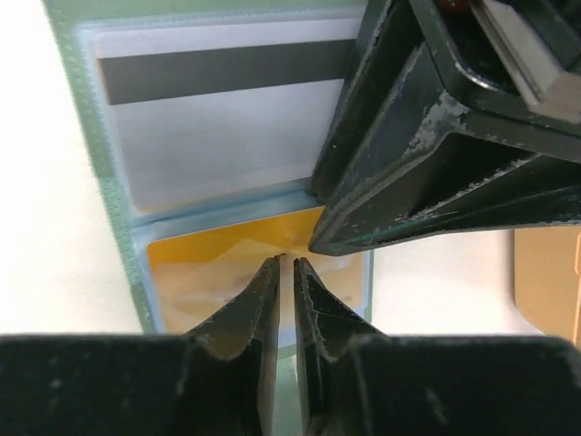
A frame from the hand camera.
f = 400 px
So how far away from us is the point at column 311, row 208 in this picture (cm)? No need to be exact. 15cm.
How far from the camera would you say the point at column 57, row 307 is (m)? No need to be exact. 0.14m.
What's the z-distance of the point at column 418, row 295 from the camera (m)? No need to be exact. 0.21m.
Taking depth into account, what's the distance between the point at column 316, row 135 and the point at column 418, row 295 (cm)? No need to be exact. 11cm.
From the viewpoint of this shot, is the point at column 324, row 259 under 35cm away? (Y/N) Y.
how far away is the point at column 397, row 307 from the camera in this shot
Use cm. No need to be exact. 21cm.
